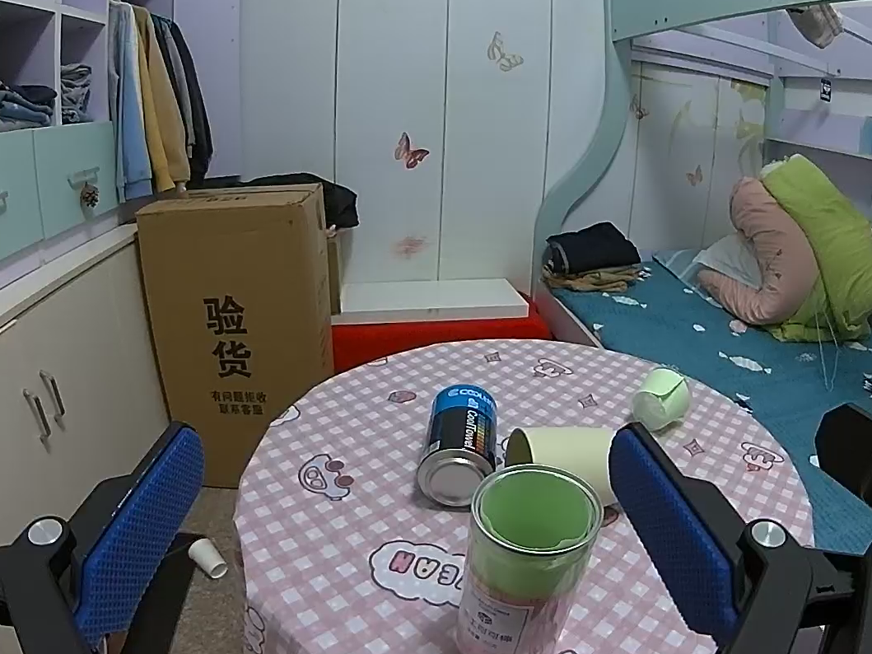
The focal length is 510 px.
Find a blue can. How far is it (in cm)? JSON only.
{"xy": [464, 417], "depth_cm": 43.5}
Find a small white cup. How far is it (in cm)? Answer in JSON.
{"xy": [203, 550], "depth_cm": 112.0}
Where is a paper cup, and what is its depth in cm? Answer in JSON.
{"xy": [578, 450], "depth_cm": 37.2}
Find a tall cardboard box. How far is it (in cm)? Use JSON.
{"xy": [235, 264], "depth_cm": 116.7}
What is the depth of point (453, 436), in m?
0.410
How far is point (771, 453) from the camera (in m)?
0.426
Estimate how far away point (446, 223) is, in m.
1.928
